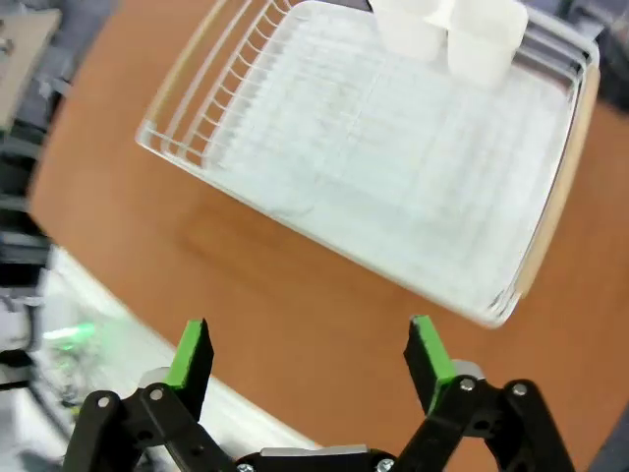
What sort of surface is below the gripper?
A brown tabletop

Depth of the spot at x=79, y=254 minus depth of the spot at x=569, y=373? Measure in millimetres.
318mm

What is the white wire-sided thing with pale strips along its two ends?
A dish rack

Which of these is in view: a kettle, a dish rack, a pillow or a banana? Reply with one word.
Rack

